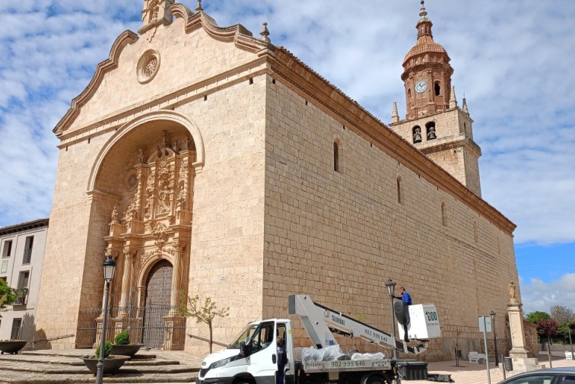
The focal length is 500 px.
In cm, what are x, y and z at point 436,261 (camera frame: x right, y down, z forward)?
(666, 310, 2251)

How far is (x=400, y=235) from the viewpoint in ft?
65.6

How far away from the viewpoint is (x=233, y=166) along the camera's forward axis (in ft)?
47.3

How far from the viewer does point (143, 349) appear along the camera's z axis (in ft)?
51.3

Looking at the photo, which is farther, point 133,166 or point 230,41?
point 133,166

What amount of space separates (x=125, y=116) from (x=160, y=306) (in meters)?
7.12

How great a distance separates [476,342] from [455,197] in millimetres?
7465

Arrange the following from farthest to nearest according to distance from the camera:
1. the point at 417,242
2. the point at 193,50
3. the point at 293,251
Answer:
the point at 417,242
the point at 193,50
the point at 293,251

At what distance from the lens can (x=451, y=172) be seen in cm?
3207

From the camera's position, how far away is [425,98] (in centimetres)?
3407

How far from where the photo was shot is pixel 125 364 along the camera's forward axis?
41.5 ft

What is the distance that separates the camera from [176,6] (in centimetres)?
1791

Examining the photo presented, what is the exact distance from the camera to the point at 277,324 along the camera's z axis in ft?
29.8

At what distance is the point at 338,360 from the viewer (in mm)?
9342

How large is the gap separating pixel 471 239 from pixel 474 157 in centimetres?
790

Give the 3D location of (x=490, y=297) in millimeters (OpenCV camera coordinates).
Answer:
(11654, 6059, 28818)

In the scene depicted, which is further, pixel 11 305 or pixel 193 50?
pixel 11 305

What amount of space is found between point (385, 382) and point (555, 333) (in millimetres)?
54097

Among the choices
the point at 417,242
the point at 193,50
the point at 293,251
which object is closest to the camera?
the point at 293,251

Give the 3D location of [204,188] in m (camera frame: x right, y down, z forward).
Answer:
(-2.50, -0.11, 14.97)

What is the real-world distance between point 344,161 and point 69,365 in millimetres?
10520

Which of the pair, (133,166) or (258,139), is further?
(133,166)

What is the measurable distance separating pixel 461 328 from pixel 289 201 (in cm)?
1377
